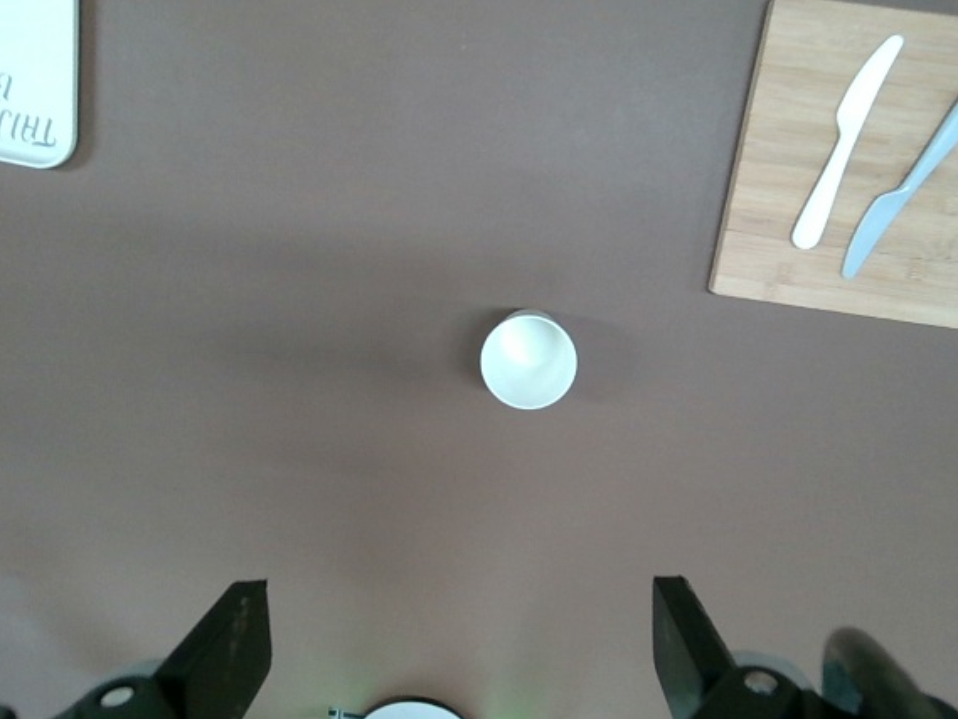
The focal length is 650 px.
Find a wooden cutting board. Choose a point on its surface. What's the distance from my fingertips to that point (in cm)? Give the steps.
Where the fingertips would meet: pixel (460, 588), depth ≈ 16.4 cm
Wooden cutting board: pixel (943, 268), depth ≈ 55.1 cm
Ahead = object depth - fingertip depth = 55.1 - 16.4 = 38.7 cm
Right of the fingertips ≈ 38.7 cm
Down from the fingertips ≈ -13.0 cm
Total distance = √(ahead² + right² + down²) = √(38.7² + 38.7² + (-13.0)²) = 56.3 cm
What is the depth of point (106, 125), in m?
0.56
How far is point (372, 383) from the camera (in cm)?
60.9
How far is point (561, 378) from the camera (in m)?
0.55
